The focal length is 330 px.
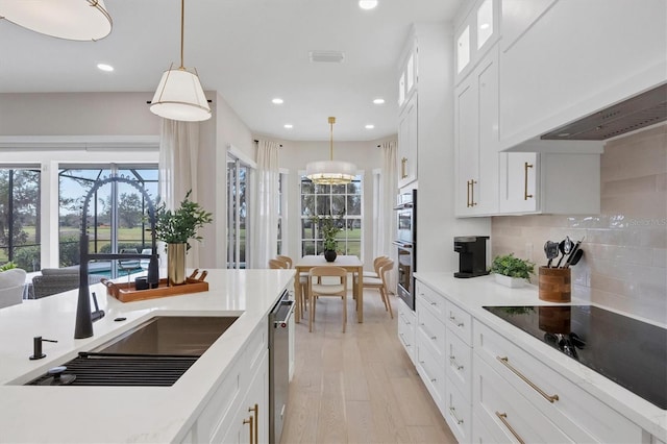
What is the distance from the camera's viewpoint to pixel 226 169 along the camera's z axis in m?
4.61

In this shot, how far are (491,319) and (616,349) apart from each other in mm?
433

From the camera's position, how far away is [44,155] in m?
5.43

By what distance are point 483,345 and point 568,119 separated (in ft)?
3.39

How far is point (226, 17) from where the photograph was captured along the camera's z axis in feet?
8.70

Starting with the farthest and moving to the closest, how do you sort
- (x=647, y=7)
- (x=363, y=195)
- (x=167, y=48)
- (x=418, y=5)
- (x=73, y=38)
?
(x=363, y=195) → (x=167, y=48) → (x=418, y=5) → (x=73, y=38) → (x=647, y=7)

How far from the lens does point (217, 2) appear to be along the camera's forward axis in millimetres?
2467

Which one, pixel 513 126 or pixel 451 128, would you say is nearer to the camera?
pixel 513 126

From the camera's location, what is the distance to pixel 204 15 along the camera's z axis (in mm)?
2621

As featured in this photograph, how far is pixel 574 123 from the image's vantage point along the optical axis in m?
1.27

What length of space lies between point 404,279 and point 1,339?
2.67 meters

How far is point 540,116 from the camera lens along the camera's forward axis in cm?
140

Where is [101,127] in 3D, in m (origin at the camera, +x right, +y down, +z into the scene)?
(-2.96, -1.20, 4.21)

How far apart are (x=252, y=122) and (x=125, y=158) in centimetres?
208

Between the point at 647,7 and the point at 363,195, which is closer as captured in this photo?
the point at 647,7

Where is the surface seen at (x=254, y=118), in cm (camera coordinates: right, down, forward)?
(-125, -164, 522)

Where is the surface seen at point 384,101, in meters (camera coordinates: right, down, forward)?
(0.68, -1.62, 4.43)

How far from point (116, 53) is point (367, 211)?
4.56 meters

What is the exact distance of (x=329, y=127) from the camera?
5.64 meters

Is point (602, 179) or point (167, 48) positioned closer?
point (602, 179)

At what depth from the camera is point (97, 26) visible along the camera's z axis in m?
1.33

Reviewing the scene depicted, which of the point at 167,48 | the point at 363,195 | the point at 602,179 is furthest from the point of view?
the point at 363,195

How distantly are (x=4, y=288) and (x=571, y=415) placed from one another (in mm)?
4326
